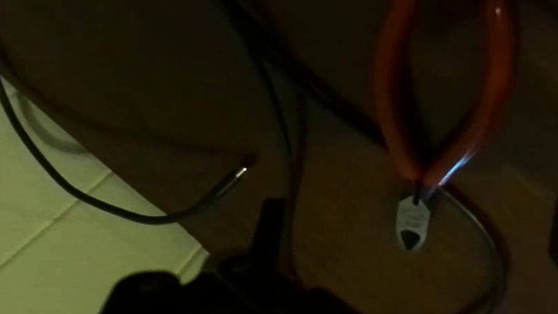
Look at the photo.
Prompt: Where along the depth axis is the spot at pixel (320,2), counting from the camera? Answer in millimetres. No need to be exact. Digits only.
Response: 192

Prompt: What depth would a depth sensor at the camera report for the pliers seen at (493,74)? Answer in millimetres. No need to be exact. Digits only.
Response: 171

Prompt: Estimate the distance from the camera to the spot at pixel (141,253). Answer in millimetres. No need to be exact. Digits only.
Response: 348

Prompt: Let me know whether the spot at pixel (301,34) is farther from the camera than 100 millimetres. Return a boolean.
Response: True

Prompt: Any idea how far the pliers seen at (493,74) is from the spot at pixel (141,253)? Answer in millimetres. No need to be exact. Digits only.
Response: 260

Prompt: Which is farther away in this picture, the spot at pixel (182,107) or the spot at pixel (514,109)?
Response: spot at pixel (182,107)

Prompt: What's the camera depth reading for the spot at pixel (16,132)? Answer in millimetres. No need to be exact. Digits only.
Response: 337

